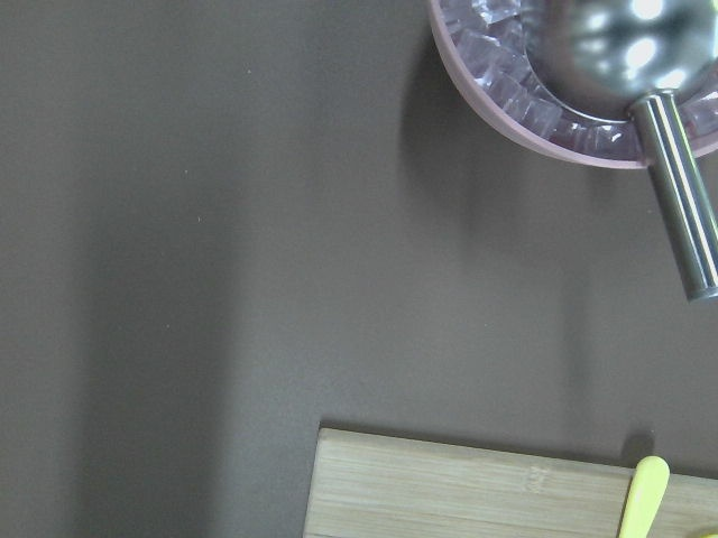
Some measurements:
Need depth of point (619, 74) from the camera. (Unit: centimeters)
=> approx. 24.0 centimeters
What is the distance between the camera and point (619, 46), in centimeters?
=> approx. 23.8 centimeters
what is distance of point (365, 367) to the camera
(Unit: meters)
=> approx. 0.341 meters
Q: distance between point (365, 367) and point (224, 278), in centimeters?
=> approx. 10.8 centimeters
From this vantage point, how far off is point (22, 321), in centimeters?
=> approx. 32.9 centimeters
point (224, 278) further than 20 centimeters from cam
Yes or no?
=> yes
